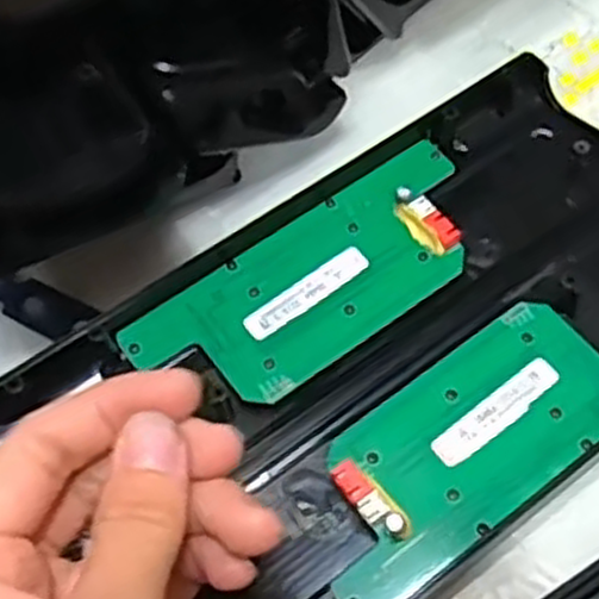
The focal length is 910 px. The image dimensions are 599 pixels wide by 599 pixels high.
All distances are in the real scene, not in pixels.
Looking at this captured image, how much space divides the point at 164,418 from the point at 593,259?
0.585 feet

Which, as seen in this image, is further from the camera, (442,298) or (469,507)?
(442,298)

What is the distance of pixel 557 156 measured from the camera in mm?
350

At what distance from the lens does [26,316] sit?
33.2cm

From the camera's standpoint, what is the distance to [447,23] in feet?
1.309

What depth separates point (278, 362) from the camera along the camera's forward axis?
308 mm

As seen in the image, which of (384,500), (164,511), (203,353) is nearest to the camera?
(164,511)

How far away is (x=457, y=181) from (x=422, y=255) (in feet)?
0.117

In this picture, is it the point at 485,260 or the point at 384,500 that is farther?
the point at 485,260

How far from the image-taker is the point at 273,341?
0.312 meters

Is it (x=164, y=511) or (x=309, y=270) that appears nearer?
(x=164, y=511)

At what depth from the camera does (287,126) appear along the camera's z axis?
34.0 centimetres

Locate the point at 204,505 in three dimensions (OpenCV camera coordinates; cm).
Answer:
(-2.3, 5.0, 22.3)

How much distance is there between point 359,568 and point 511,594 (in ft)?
0.155

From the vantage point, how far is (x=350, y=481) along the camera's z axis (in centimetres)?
28.2

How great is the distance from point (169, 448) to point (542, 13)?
0.891ft

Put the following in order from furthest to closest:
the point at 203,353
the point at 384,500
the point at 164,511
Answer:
1. the point at 203,353
2. the point at 384,500
3. the point at 164,511

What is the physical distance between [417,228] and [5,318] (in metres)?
0.151

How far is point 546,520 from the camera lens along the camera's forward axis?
28.5 centimetres

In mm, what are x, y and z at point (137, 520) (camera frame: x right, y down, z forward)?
(-36, 50, 206)

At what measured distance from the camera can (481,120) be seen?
1.178ft

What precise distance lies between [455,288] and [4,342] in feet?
0.531

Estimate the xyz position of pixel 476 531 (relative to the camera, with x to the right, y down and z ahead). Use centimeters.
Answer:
(5.4, 7.1, 27.5)
